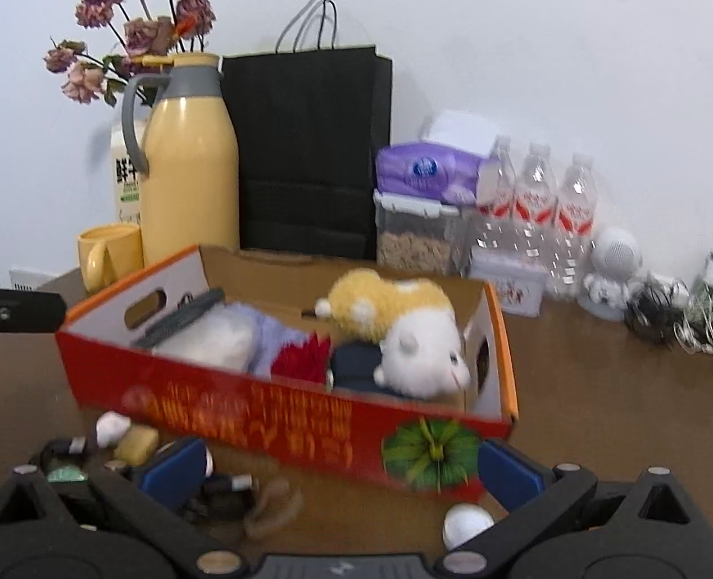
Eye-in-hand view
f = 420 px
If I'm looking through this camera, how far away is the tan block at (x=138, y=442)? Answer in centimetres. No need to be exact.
24 cm
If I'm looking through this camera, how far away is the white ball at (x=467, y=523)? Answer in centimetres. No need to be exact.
20 cm
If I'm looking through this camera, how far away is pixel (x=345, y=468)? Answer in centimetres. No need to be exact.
24 cm
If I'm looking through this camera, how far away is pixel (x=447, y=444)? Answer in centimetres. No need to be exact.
21 cm
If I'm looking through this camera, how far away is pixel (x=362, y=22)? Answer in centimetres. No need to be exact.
57 cm
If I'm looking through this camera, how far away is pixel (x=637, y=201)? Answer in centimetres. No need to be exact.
54 cm
